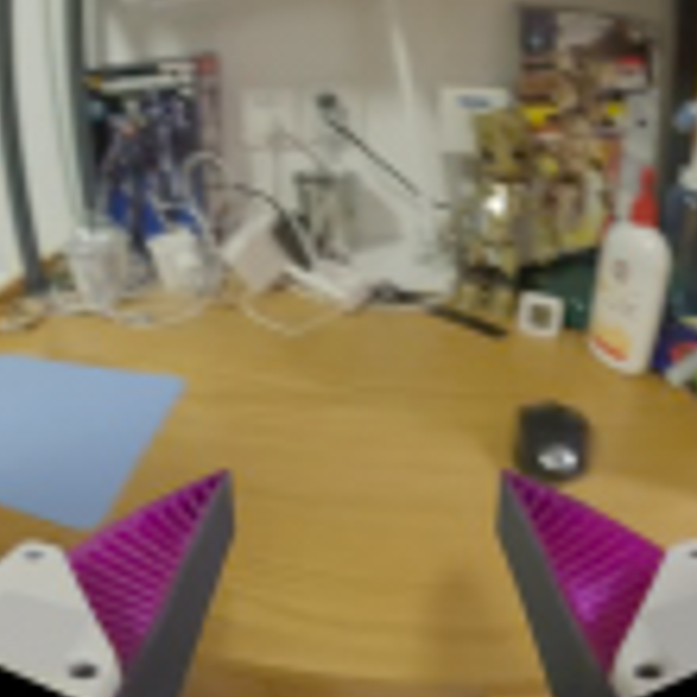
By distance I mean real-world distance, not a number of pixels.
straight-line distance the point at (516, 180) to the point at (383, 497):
420 mm
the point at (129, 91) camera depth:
662 mm
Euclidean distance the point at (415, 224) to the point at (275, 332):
290 mm
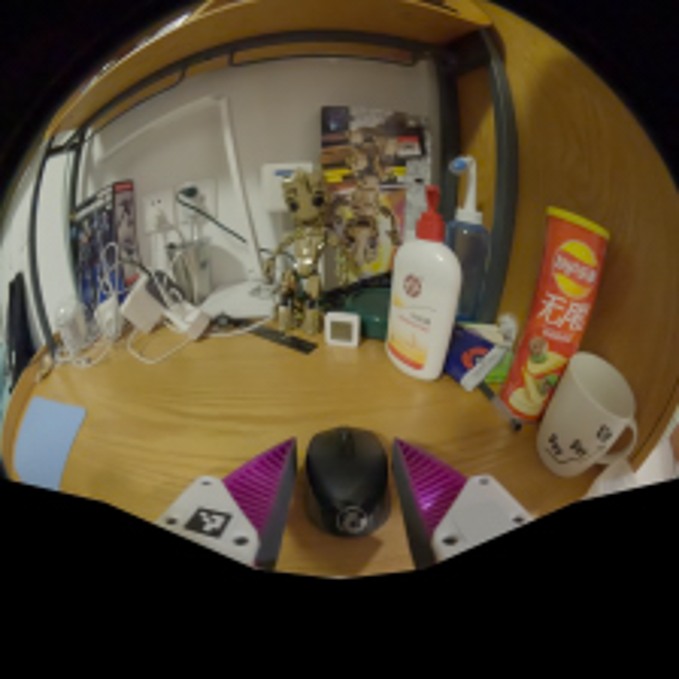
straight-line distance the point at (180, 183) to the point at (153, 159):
110 mm
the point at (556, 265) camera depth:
156 mm
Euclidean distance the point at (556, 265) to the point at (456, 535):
210 mm
